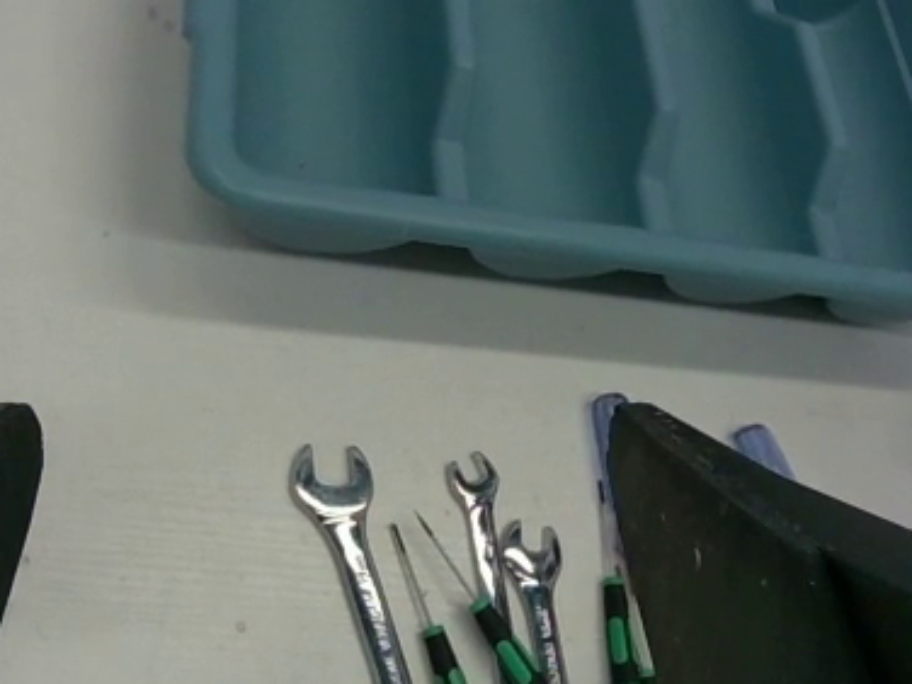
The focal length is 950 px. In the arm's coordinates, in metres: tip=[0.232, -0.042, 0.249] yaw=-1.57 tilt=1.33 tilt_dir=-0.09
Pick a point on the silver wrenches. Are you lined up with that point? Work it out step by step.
Silver wrenches: at (369, 634)
Where the gripper would land if lowered straight down: (123, 620)
Offset right in the image ≈ 0.103 m
Offset up in the image ≈ -0.002 m
Image right, in the arm's axes = (cos(yaw), sin(yaw)) = (cos(-1.57), sin(-1.57)) = (0.001, -1.000)
Image up, in the arm's axes = (-sin(yaw), cos(yaw)) = (1.000, 0.001)
Move = offset right * image right + offset up * image up = 0.103 * (0.001, -1.000) + (-0.002) * (1.000, 0.001) = (-0.002, -0.103) m
New position = tip + move = (0.232, -0.042) + (-0.002, -0.103) = (0.230, -0.145) m
Length of the move = sqrt((-0.002)^2 + (-0.103)^2) = 0.103 m
Lined up (within 0.02 m)? 0.103 >= 0.02, so no
